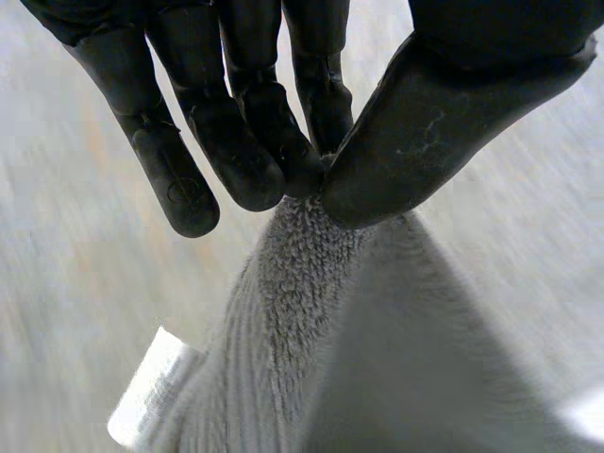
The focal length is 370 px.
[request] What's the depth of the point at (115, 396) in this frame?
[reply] ~0.442 m.
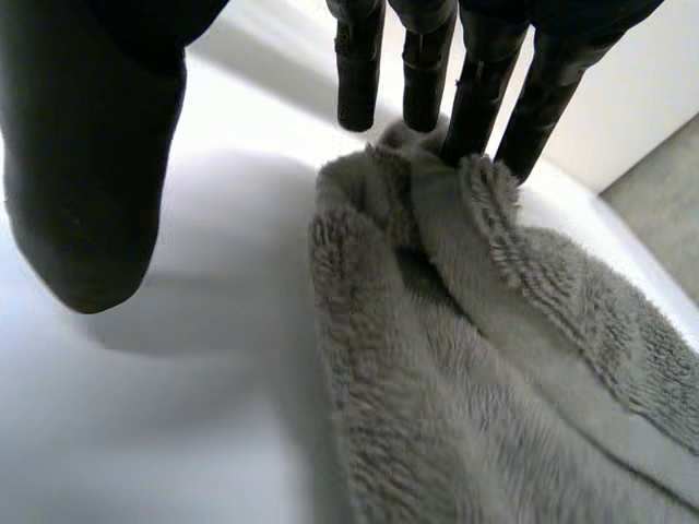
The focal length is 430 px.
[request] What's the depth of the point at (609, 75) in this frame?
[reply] ~0.590 m.
